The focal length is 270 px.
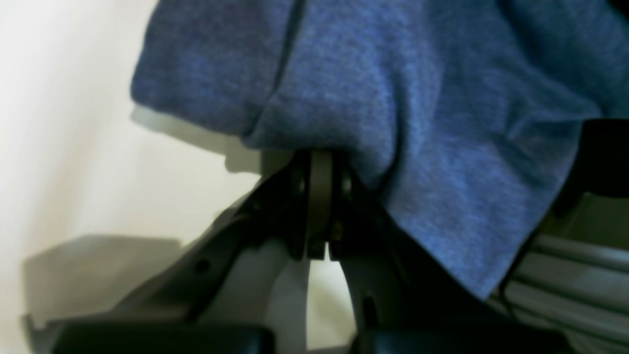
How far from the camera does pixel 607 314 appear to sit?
155 millimetres

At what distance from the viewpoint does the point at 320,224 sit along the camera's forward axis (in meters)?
0.10

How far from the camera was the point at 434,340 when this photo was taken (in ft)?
0.13

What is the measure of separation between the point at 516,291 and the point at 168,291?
221 mm

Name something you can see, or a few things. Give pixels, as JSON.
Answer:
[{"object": "cloth", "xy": [393, 74]}]

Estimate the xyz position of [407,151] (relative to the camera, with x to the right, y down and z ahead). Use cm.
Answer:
(3.5, -1.1, 10.6)

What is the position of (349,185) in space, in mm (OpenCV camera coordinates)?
(10, 2, 92)

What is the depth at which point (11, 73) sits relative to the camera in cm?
7.5

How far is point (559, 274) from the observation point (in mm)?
176

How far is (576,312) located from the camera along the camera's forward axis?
163 millimetres

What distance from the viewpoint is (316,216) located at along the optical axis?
0.316 ft

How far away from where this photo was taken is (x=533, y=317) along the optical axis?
17.6 centimetres

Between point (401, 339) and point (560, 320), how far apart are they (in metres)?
0.20

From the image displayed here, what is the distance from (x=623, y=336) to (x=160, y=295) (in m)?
0.24

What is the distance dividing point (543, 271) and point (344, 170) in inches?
7.17
